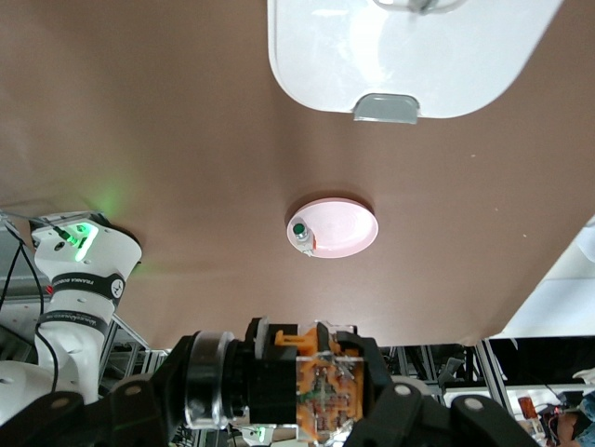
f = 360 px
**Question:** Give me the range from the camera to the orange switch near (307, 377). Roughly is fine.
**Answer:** Around 0.12 meters.

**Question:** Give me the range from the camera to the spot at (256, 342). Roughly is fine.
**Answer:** Around 0.13 meters.

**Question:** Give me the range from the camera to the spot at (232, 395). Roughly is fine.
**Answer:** Around 0.13 meters.

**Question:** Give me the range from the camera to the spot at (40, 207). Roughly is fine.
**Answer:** Around 0.70 meters.

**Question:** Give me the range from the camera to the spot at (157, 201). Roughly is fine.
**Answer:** Around 0.69 meters.

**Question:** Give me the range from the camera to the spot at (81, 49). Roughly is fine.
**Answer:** Around 0.47 meters.

